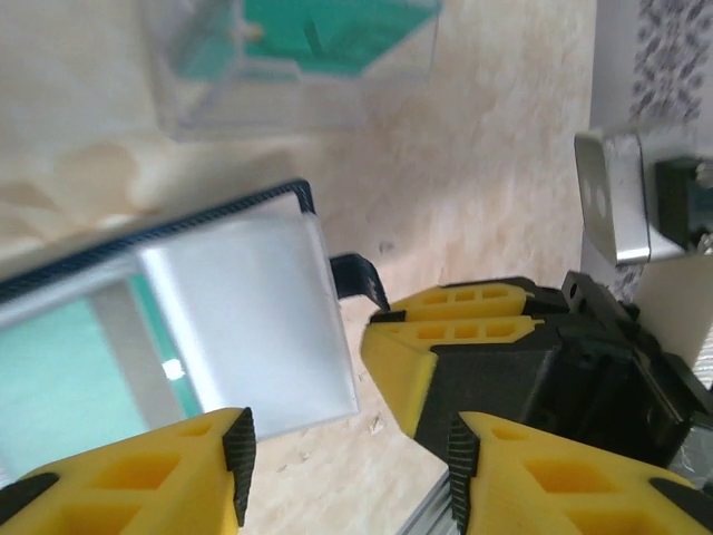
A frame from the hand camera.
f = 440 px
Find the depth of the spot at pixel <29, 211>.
I'd estimate 12.7 cm.
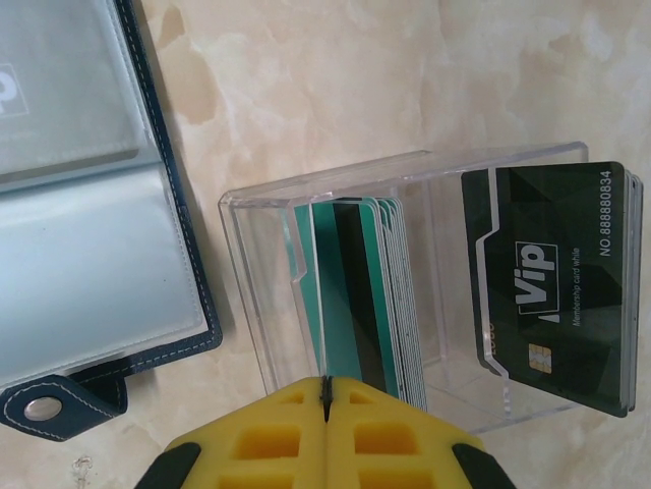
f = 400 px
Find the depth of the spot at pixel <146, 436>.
I'd estimate 16.8 cm.
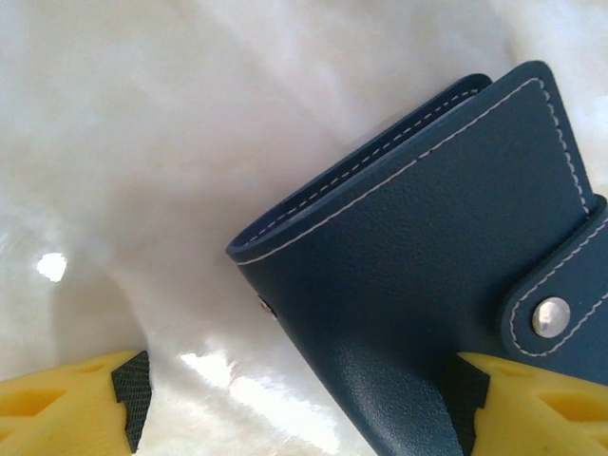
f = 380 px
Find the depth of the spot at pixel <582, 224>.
I'd estimate 8.2 cm.
